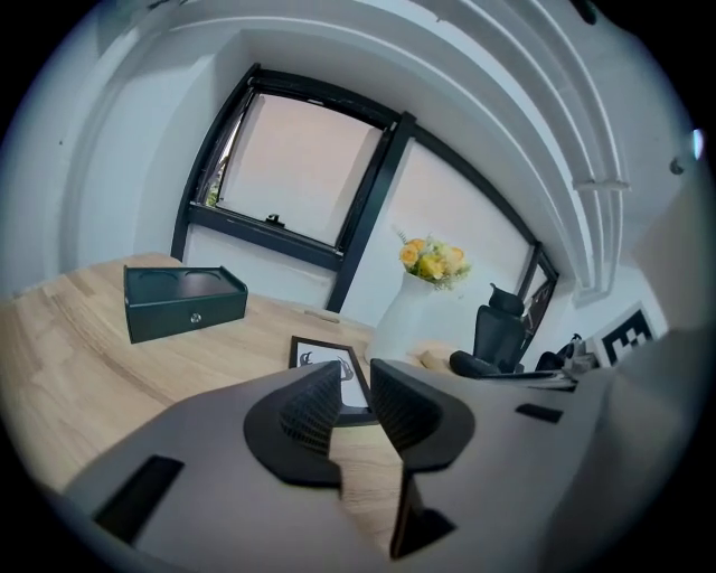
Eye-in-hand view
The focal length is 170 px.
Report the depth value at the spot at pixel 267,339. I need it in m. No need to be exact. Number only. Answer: 0.33
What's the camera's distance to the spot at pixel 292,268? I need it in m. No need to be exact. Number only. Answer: 0.83
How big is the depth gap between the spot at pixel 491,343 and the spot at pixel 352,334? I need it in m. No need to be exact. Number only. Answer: 0.32
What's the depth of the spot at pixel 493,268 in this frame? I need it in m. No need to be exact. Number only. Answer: 1.15
